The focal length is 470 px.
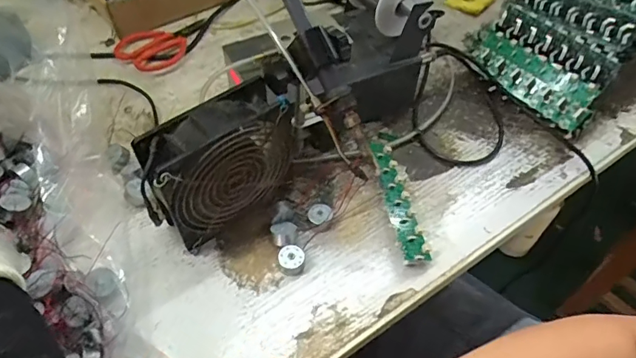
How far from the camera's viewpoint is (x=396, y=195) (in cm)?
44.8

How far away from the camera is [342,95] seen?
0.373 meters

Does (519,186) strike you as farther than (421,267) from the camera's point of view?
Yes

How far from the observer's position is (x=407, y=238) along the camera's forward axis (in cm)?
42.0

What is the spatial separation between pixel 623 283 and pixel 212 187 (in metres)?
0.937

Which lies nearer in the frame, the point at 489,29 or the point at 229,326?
the point at 229,326

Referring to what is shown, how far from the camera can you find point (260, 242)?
43.4cm

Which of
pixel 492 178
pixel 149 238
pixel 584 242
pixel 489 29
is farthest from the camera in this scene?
pixel 584 242

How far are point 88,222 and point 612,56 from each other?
53.6cm

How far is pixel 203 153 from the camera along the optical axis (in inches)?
13.92

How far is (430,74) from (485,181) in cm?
16.5

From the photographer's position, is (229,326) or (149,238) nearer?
(229,326)

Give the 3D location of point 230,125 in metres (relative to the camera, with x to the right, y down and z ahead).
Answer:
(-0.067, -0.040, 0.360)

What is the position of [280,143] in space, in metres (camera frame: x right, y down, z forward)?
(-0.032, -0.030, 0.406)

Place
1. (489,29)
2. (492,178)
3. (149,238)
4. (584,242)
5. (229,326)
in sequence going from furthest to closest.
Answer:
1. (584,242)
2. (489,29)
3. (492,178)
4. (149,238)
5. (229,326)

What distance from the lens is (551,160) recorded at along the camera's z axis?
490 millimetres

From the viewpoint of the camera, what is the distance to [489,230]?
0.441 meters

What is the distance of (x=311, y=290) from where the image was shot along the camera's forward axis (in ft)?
1.335

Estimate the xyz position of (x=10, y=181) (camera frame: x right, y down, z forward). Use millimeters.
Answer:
(-286, 3, 440)

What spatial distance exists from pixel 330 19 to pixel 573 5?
26.7 cm

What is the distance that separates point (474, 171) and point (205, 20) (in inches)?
15.37

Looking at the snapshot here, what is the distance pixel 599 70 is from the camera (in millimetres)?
489

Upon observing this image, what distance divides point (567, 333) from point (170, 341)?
0.301 metres
